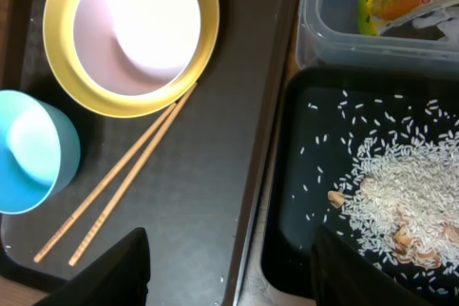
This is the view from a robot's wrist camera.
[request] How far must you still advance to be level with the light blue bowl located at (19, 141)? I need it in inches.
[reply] roughly 9.5 inches
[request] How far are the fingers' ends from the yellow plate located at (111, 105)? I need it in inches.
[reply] roughly 10.0 inches
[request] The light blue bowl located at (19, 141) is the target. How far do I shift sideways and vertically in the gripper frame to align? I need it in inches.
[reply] left: 9.2 inches; down: 2.9 inches
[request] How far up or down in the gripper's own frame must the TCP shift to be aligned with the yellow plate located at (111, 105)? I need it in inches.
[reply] down: 1.0 inches
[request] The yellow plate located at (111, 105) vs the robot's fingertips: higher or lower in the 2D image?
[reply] higher
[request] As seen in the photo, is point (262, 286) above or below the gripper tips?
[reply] below
